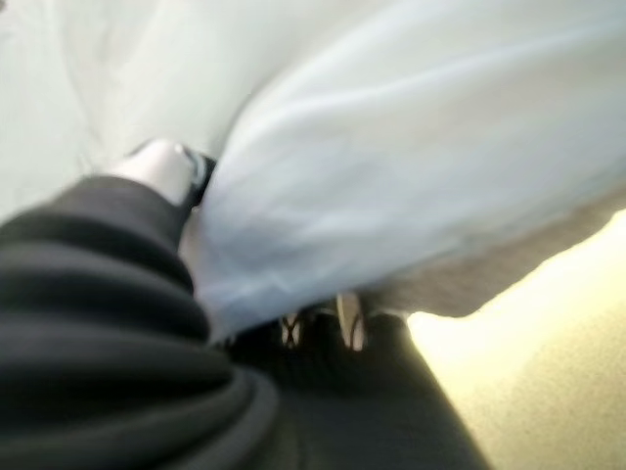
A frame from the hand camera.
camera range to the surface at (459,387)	16 inches.
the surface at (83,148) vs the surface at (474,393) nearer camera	The surface at (83,148).
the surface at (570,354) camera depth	15 inches.
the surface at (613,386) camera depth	14 inches.
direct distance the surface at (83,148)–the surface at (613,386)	26 inches.
